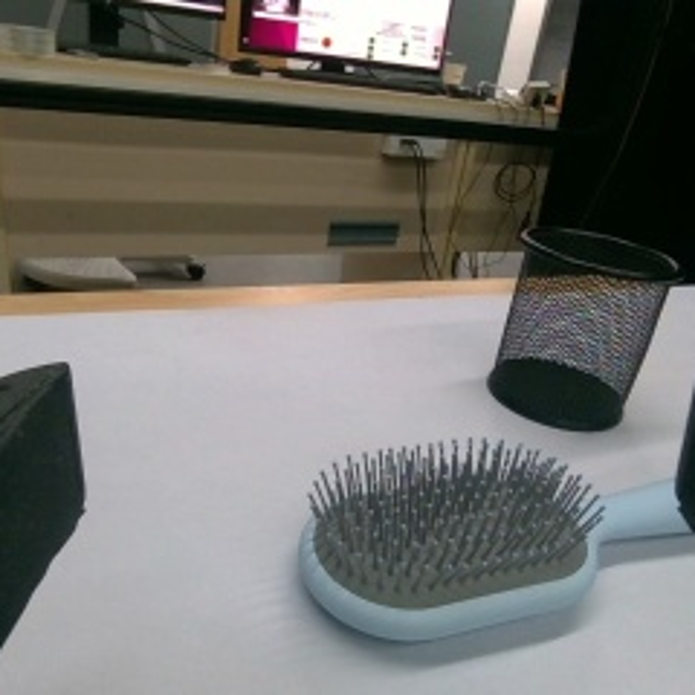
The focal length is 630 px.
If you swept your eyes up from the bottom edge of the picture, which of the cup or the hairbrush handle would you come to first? The hairbrush handle.
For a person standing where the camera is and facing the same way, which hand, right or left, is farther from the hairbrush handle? Left.
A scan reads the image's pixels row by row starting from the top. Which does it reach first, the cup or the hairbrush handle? The cup.
